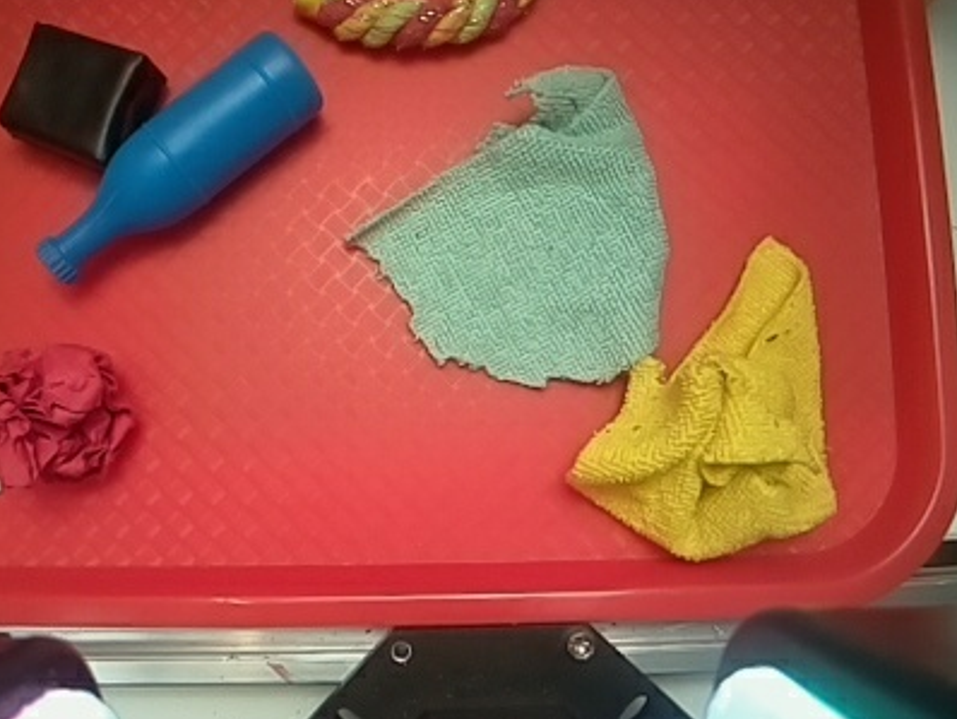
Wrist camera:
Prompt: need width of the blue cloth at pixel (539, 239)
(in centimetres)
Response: It measures about 10.1 cm.

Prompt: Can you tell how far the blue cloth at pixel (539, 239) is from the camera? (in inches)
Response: The depth is 10.7 in.

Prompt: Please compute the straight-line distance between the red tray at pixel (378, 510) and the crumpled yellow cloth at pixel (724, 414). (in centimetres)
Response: Best guess: 11.7 cm.

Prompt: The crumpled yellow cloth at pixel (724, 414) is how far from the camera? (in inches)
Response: I'd say 9.6 in.

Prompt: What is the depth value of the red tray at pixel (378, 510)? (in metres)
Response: Around 0.276 m.

